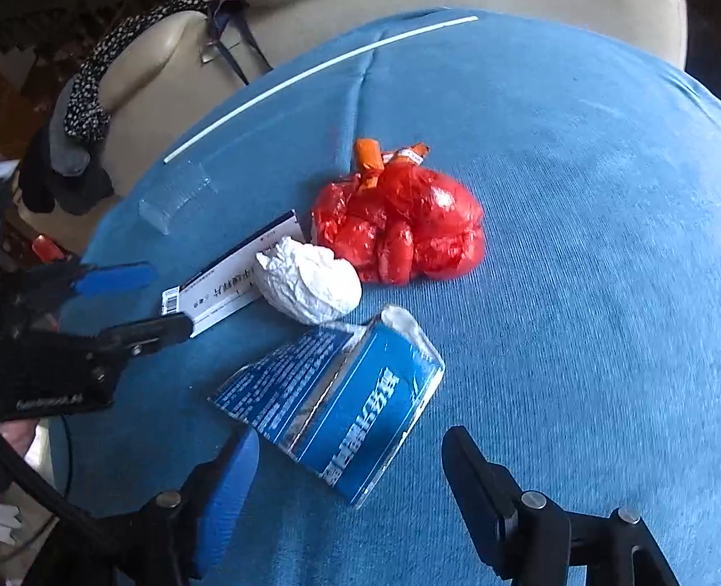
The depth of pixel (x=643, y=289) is 5.3 inches.
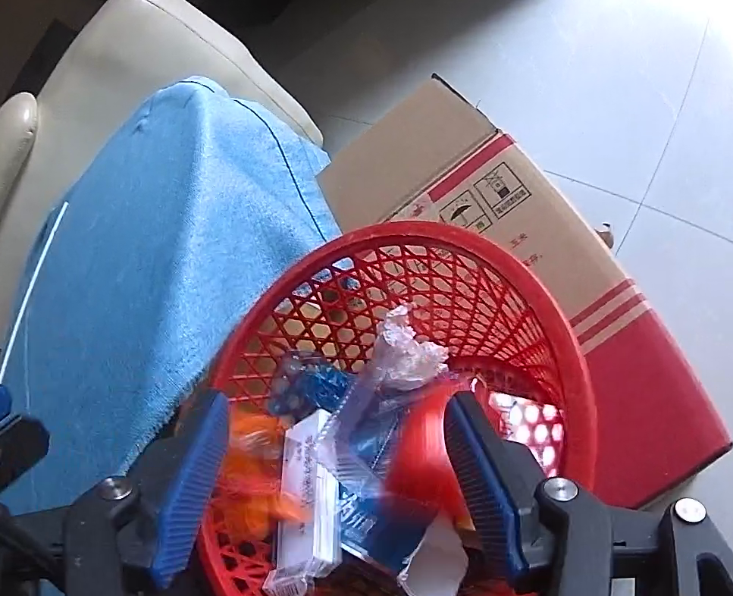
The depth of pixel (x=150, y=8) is 29.4 inches.
